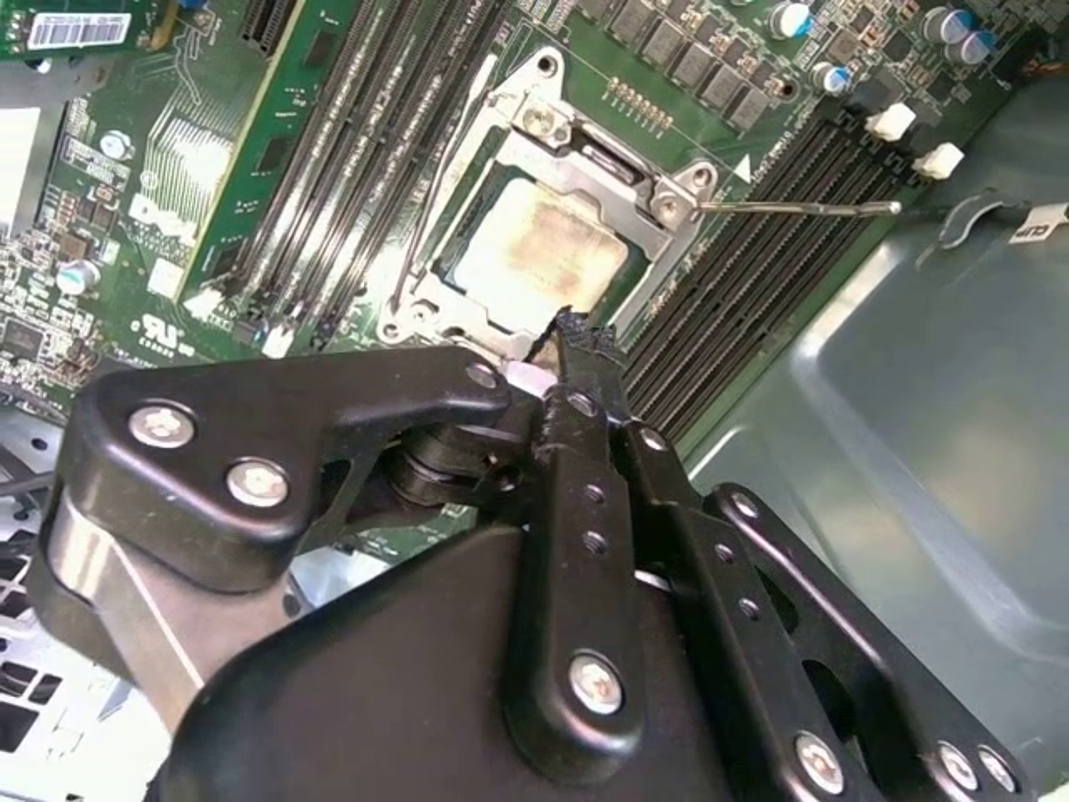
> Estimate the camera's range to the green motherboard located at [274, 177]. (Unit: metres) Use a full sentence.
The estimated depth of the green motherboard located at [274, 177] from the camera is 0.185 m.
